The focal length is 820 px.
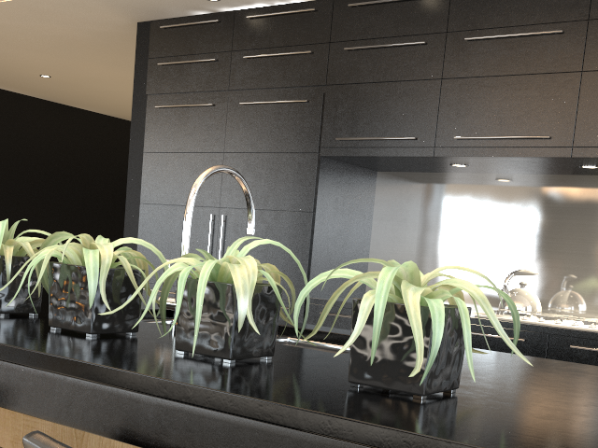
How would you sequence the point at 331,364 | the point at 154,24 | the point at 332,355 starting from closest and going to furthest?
the point at 331,364
the point at 332,355
the point at 154,24

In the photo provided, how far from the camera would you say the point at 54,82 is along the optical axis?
27.3 feet

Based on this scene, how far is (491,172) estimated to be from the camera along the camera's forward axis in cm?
494

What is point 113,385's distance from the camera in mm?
1329

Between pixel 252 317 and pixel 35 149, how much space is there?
27.5ft

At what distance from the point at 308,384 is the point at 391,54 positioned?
11.6 ft

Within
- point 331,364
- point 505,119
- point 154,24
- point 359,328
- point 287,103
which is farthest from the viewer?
point 154,24

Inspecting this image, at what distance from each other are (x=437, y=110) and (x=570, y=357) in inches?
57.2

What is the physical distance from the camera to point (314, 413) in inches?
43.6

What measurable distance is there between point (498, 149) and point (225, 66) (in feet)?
6.20

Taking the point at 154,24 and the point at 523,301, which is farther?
the point at 154,24

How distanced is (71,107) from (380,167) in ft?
18.3

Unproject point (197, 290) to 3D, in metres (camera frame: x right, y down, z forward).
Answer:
(-0.18, 0.12, 1.47)

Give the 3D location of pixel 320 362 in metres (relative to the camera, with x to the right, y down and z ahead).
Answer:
(0.04, 0.28, 1.63)

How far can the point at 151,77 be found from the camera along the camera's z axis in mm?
5669

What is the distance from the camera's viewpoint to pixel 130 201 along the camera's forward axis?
5.73 meters

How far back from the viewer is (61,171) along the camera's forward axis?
31.5 feet

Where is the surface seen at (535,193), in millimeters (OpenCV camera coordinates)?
(1356, -166, 4842)

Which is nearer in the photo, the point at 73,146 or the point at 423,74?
the point at 423,74

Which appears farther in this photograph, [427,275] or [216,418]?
[427,275]

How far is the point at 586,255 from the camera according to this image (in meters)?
4.65

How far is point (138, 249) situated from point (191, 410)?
4501 millimetres

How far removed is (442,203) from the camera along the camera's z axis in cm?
516
